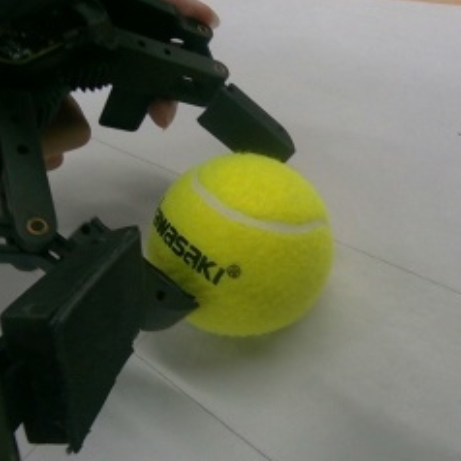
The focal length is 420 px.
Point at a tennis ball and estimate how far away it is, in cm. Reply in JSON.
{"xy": [239, 243], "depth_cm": 12.7}
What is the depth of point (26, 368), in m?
0.062
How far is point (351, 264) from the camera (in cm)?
18.9
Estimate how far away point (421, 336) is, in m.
0.161
